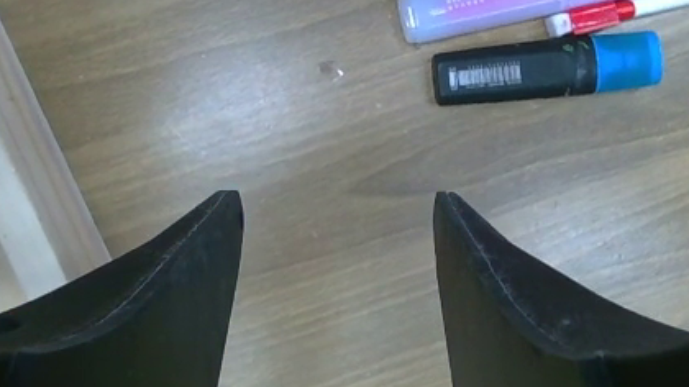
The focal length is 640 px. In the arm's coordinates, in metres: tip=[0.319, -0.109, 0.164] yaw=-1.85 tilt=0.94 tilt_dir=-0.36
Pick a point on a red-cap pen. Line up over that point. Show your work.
Red-cap pen: pixel (591, 18)
Going straight down, the gripper lands at: (316, 186)
Offset right in the image ≈ 0.126 m
Offset up in the image ≈ 0.077 m
Image right, in the arm's axes = (cos(yaw), sin(yaw)) = (cos(-1.85), sin(-1.85)) = (-0.276, -0.961)
Image up, in the arm's axes = (-sin(yaw), cos(yaw)) = (0.961, -0.276)
Move = offset right * image right + offset up * image up = 0.126 * (-0.276, -0.961) + 0.077 * (0.961, -0.276) = (0.039, -0.142) m
New position = tip + move = (0.319, -0.109) + (0.039, -0.142) = (0.358, -0.251) m
Distance to move = sqrt(0.039^2 + (-0.142)^2) = 0.147 m
Lined up to begin with (within 0.02 m)? 0.147 >= 0.02, so no
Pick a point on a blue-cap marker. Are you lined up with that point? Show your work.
Blue-cap marker: pixel (619, 61)
Going straight down, the gripper lands at: (316, 186)
Offset right in the image ≈ 0.138 m
Offset up in the image ≈ 0.057 m
Image right, in the arm's axes = (cos(yaw), sin(yaw)) = (cos(-1.85), sin(-1.85)) = (-0.276, -0.961)
Image up, in the arm's axes = (-sin(yaw), cos(yaw)) = (0.961, -0.276)
Move = offset right * image right + offset up * image up = 0.138 * (-0.276, -0.961) + 0.057 * (0.961, -0.276) = (0.017, -0.148) m
New position = tip + move = (0.319, -0.109) + (0.017, -0.148) = (0.336, -0.257) m
Distance to move = sqrt(0.017^2 + (-0.148)^2) = 0.149 m
Lined up (within 0.02 m)? 0.149 >= 0.02, so no
